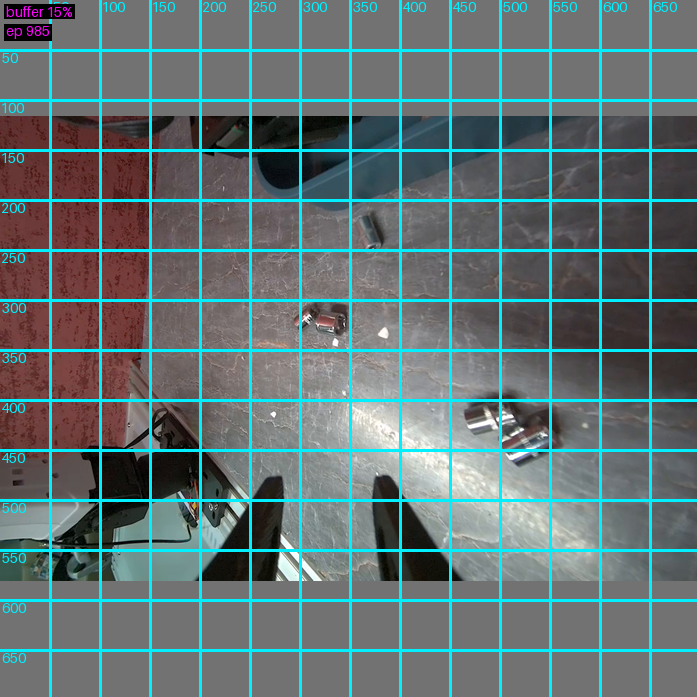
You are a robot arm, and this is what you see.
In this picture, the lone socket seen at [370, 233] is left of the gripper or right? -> Right.
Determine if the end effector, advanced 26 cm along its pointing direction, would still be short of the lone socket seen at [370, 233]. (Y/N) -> N.
